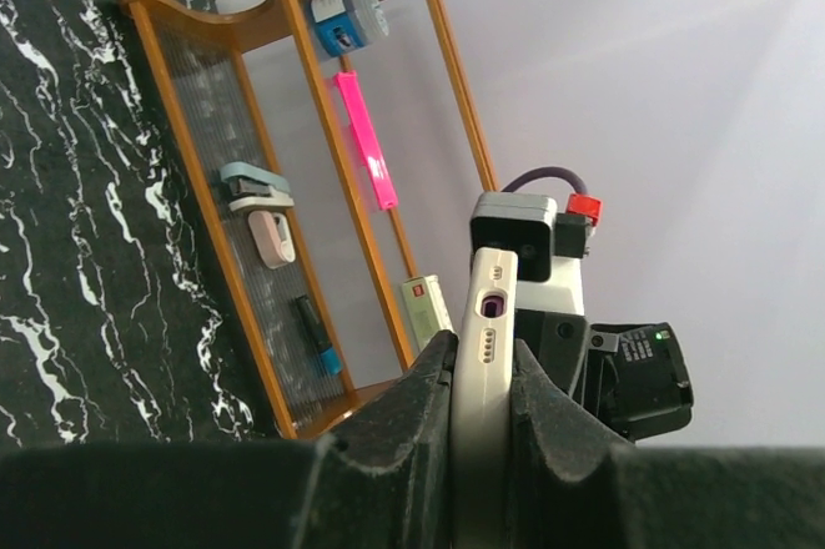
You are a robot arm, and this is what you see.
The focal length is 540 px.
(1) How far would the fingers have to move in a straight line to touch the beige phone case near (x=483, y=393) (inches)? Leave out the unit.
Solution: 1.7
